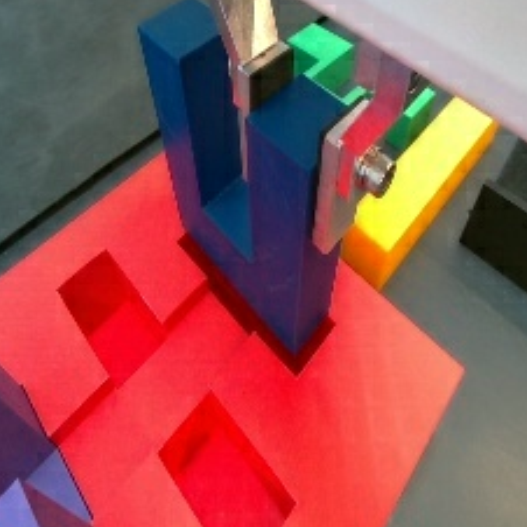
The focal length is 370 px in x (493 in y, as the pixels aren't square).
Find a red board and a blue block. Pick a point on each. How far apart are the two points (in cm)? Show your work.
Red board: pixel (183, 434), depth: about 19.5 cm
Blue block: pixel (257, 232), depth: about 16.7 cm
Difference across the image: about 9.0 cm
Depth difference = 19.5 - 16.7 = 2.8 cm
Straight-line distance = sqrt(difference across the image^2 + depth difference^2) = sqrt(9.0^2 + 2.8^2) = 9.4 cm
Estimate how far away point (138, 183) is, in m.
0.26
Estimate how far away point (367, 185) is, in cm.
11.6
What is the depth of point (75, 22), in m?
0.33
